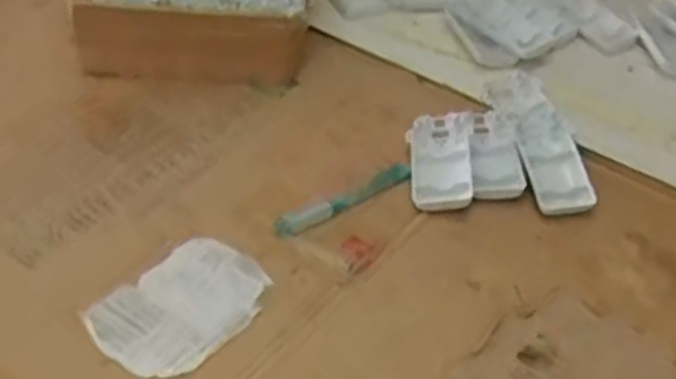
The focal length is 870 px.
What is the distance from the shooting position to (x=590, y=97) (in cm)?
75.6

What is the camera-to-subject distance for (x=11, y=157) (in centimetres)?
65.2

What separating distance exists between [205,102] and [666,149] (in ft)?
1.27

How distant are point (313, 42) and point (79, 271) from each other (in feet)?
1.06

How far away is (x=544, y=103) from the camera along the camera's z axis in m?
0.72

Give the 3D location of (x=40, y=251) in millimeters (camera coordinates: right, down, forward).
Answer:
(-203, 42, 592)

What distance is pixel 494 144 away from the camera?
69.8 centimetres

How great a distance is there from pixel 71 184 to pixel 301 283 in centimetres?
19.1

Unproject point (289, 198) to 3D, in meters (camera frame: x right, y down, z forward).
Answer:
(-0.036, 0.007, 0.640)

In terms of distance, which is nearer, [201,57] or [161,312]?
[161,312]

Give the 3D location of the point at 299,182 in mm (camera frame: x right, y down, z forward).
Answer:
(-29, -5, 656)

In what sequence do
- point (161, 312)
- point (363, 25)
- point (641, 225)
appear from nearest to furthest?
point (161, 312) → point (641, 225) → point (363, 25)

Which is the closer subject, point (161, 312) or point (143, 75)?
point (161, 312)

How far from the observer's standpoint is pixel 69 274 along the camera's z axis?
0.58m

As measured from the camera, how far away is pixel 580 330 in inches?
22.81

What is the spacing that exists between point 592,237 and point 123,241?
339 millimetres

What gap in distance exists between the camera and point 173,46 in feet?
2.41

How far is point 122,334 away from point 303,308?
11.7 centimetres

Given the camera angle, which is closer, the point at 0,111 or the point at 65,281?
the point at 65,281

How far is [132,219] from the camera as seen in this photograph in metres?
0.63

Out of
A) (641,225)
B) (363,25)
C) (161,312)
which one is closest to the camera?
(161,312)

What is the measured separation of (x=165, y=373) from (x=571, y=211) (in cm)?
31.9

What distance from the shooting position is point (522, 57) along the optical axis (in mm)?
774
